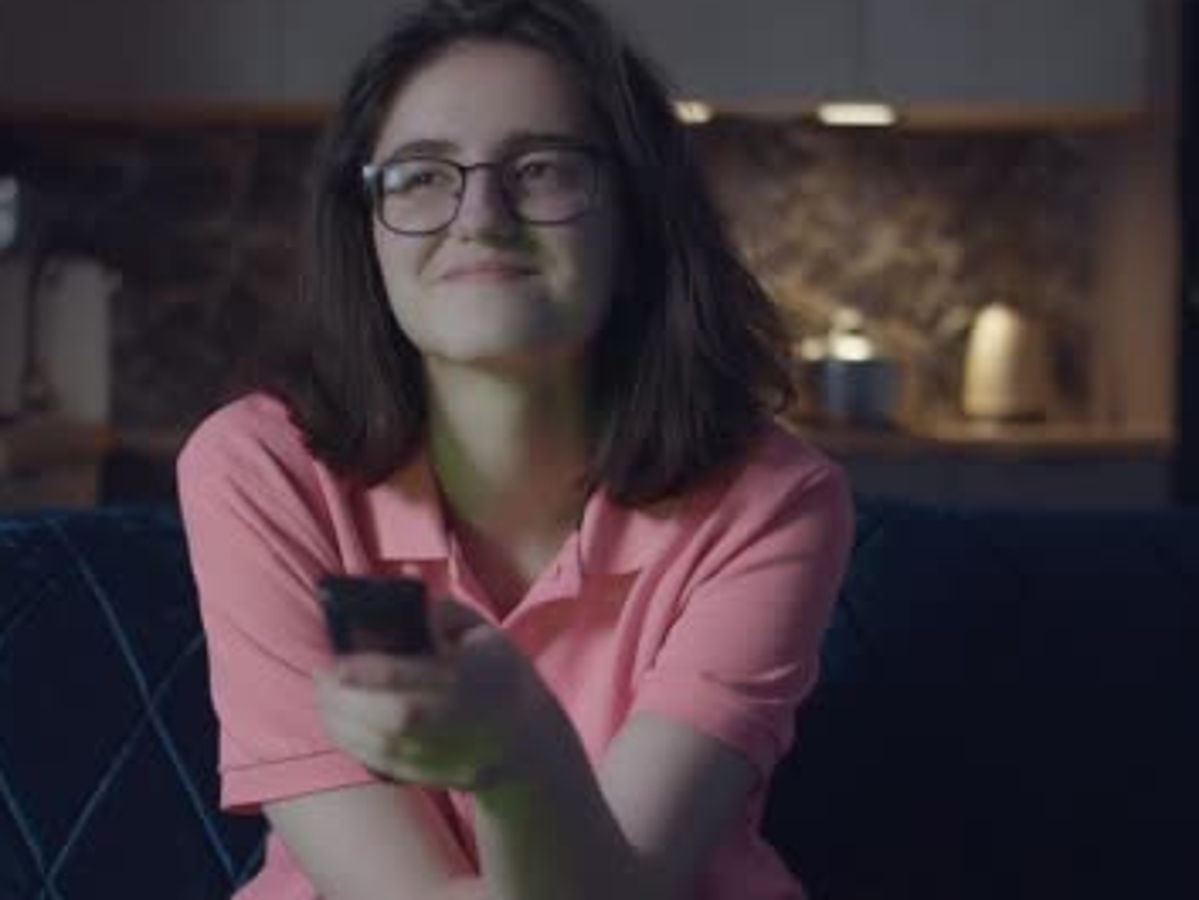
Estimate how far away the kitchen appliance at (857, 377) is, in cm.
421.1
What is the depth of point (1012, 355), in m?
4.297
